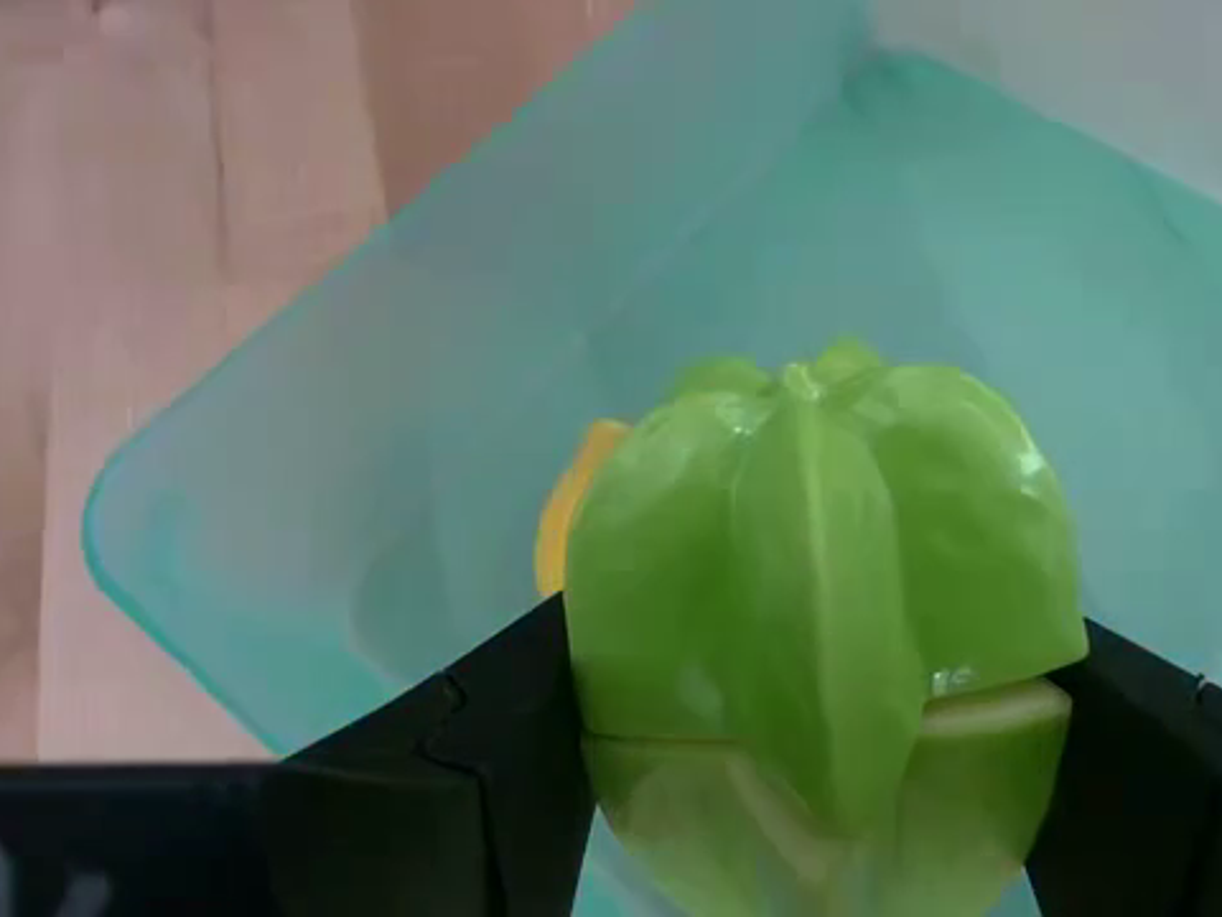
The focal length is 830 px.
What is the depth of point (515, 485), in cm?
20.2
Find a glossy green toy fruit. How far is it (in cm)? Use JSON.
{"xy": [826, 556], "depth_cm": 6.6}
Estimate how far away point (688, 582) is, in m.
0.07
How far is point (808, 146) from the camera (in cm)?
24.1
